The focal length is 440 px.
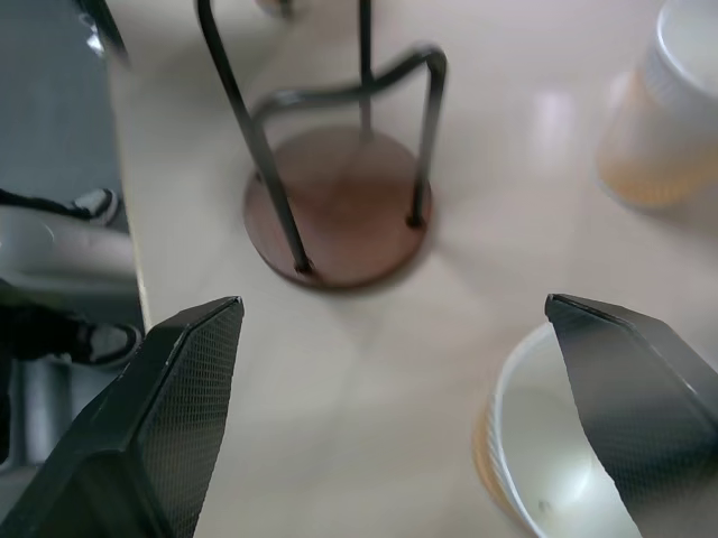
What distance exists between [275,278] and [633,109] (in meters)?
0.19

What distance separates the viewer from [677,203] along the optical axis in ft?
0.80

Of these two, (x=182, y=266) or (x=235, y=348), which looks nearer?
(x=235, y=348)

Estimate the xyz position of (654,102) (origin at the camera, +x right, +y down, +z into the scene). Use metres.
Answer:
(0.130, -0.073, 0.190)

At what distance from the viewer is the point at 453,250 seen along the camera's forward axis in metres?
0.23

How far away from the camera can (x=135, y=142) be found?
0.893ft

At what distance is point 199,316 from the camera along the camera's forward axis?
0.269 feet

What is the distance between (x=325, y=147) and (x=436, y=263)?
96 millimetres

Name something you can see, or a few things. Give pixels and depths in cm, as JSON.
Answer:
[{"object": "holder", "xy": [338, 206], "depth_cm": 24.3}]

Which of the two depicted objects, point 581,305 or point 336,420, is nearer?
point 581,305

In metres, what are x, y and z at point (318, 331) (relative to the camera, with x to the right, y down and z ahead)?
(-0.018, 0.030, 0.220)

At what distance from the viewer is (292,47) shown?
0.981ft

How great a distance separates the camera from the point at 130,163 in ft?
0.87

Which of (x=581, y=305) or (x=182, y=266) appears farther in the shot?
(x=182, y=266)

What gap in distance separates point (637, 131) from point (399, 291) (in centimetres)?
13.8

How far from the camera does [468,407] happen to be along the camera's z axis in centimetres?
20.1

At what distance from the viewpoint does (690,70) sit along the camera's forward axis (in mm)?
175

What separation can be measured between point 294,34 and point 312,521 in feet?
0.97
